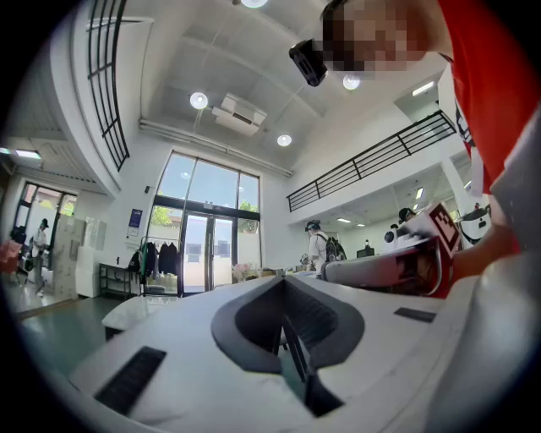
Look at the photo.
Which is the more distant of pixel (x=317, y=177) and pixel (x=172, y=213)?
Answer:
pixel (x=317, y=177)
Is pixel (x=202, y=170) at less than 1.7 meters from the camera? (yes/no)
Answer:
no
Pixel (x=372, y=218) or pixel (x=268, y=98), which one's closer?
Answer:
pixel (x=268, y=98)
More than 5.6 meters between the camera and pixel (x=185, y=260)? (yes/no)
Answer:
no
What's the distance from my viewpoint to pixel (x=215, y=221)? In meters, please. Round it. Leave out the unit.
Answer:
3.9
